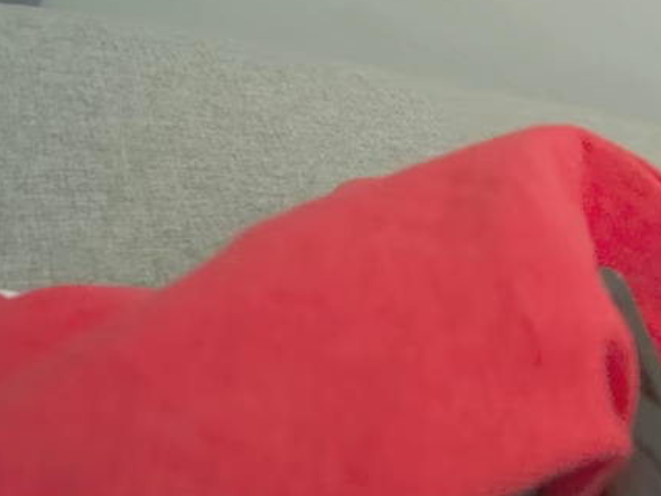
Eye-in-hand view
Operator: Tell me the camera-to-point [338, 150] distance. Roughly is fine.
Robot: 285 millimeters
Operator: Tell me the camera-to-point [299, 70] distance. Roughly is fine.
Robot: 321 millimeters
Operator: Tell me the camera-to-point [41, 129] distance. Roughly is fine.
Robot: 247 millimeters
